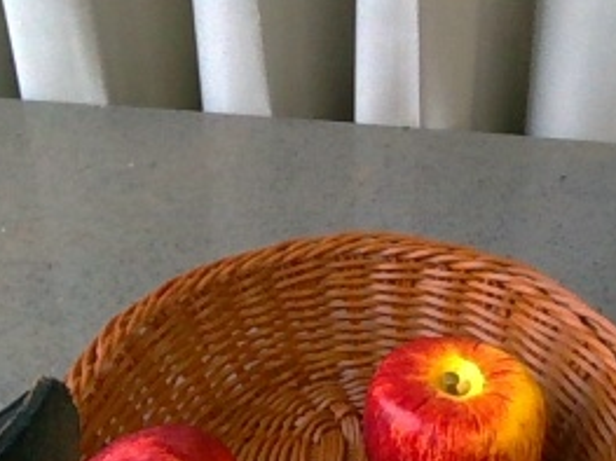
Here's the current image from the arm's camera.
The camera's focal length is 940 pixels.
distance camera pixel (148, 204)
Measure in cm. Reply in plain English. The distance between the lens and pixel (148, 204) is 61.2cm.
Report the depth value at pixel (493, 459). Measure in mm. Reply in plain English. The camera sees pixel (493, 459) at a depth of 323mm.
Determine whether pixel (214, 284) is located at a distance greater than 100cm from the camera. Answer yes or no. no
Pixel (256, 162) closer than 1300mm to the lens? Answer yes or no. yes
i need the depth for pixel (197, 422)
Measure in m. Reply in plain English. Relative to the camera, pixel (197, 422) sits at a depth of 0.414m.
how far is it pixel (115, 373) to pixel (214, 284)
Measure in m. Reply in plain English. A string stretched from pixel (115, 373) to pixel (214, 284) would measure 0.063m.
